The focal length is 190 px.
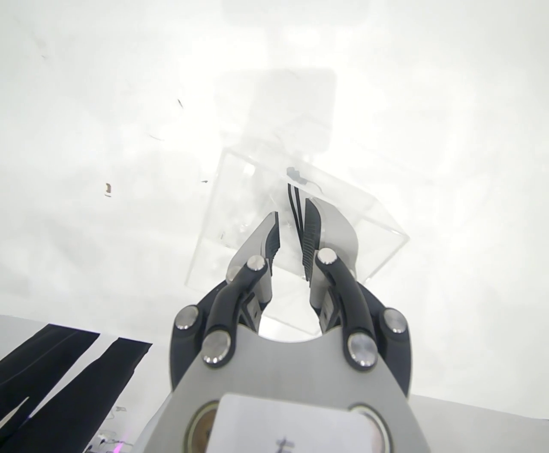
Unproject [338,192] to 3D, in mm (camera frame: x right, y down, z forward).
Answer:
(31, -13, 126)

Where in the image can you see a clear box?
[377, 241]

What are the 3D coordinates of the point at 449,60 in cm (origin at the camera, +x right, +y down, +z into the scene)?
(7.5, -7.2, 9.1)

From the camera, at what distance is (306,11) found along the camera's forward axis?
88 millimetres

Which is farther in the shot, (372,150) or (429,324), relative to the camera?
(429,324)

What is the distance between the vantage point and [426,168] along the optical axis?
0.373 feet

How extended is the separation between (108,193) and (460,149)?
0.237 m

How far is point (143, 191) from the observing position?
0.462 ft

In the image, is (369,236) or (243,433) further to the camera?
(369,236)

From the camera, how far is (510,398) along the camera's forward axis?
22.0cm

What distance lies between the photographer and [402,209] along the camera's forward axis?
0.416ft

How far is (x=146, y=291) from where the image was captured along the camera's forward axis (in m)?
0.195

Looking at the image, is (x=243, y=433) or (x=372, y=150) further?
(x=372, y=150)

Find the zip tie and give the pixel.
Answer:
[293, 207]

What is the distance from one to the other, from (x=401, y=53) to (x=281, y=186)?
9.1cm

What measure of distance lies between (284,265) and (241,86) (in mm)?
128

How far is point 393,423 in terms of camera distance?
0.047 meters

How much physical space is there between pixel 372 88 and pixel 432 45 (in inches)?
1.15

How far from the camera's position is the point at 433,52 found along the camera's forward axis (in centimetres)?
9.0
